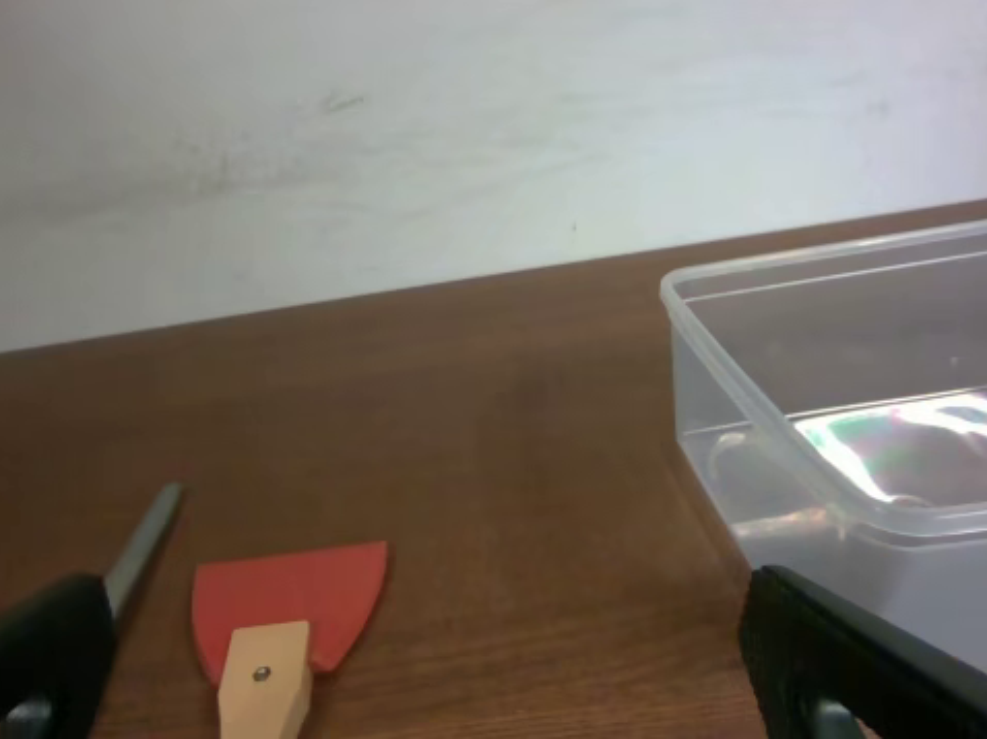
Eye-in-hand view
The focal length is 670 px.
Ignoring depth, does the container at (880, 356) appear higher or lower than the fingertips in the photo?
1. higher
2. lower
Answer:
1
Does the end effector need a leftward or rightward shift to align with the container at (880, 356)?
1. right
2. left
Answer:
1
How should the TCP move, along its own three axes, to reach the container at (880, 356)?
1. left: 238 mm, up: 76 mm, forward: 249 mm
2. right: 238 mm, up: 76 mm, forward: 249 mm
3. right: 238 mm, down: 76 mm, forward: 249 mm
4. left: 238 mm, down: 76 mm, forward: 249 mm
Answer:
3
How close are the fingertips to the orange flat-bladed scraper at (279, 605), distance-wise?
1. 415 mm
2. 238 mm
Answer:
2
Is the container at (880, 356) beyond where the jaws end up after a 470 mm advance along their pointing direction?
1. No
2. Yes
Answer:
1
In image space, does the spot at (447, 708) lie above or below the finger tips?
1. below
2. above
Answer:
1
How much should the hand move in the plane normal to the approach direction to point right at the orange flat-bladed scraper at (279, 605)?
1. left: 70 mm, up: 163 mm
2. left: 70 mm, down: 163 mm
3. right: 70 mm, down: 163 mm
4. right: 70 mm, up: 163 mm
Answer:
2
